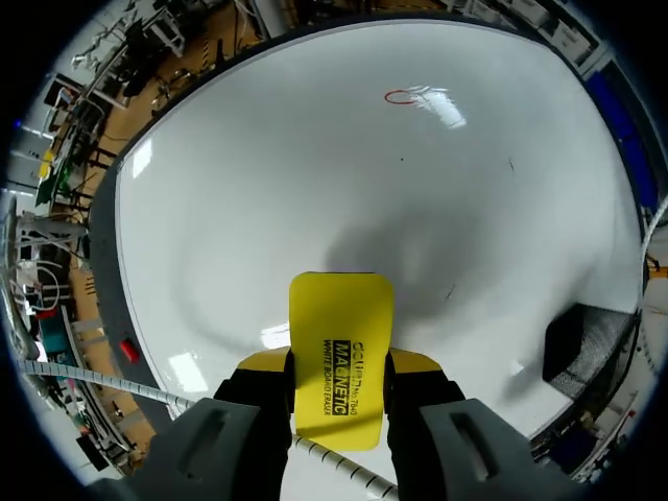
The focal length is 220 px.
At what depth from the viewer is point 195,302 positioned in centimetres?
16.6

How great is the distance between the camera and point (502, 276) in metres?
0.14

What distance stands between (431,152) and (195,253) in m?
0.21

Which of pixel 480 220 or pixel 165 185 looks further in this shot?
pixel 165 185

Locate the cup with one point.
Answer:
[590, 350]

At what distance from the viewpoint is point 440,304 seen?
14.5cm

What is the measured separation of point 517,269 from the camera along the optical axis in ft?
0.45

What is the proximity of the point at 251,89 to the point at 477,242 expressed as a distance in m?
0.26

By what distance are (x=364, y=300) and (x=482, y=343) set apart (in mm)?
126

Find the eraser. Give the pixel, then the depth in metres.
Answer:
(341, 350), 0.090 metres

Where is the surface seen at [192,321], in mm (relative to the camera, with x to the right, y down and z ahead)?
(-138, 62, 167)

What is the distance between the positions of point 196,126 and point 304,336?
9.43 inches

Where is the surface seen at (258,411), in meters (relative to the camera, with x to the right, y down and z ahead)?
(-0.024, 0.047, 0.051)

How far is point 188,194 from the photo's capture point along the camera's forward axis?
169 mm

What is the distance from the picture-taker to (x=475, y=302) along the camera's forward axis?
0.465 feet

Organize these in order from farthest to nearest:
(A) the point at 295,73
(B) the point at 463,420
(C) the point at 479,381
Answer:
(A) the point at 295,73
(C) the point at 479,381
(B) the point at 463,420

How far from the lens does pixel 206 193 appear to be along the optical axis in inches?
6.57

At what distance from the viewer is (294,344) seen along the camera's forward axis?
0.297ft

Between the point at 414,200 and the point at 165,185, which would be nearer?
the point at 414,200
